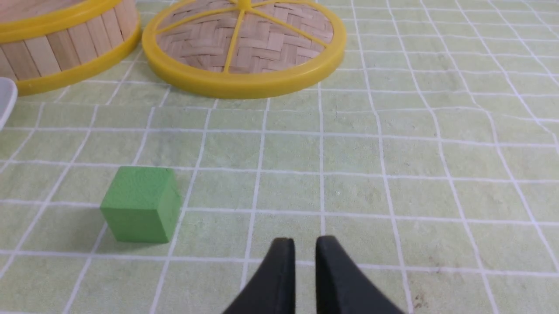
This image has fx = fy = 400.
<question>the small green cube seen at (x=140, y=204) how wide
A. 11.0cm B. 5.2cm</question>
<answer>B</answer>
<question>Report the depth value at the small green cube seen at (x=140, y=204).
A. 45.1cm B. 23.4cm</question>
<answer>B</answer>
